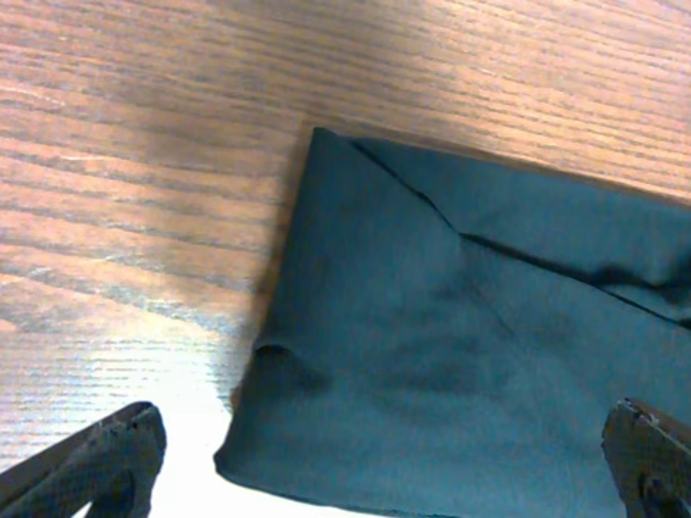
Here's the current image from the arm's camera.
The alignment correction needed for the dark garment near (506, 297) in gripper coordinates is 0.06 meters to the right and 0.05 meters down.
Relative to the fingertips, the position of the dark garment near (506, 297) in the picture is higher.
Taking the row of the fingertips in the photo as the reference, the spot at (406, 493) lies below it.
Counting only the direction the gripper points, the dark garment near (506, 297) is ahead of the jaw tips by 0.13 meters.
